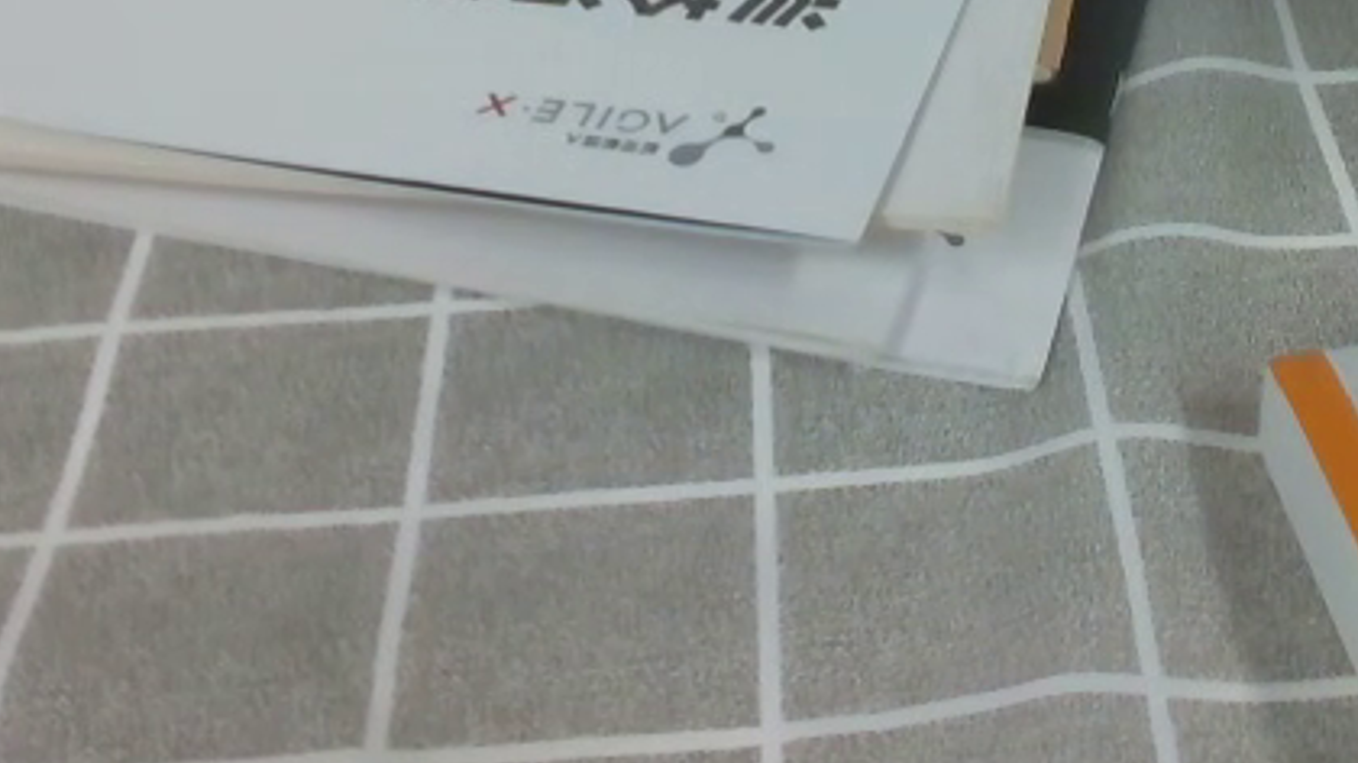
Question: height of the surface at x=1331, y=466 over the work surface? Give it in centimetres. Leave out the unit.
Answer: 1.7

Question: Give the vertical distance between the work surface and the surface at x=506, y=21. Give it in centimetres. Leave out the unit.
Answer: 1.6

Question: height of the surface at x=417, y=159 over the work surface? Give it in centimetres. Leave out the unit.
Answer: 1.5

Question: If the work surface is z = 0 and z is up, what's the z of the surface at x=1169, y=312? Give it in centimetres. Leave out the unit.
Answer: 0.0

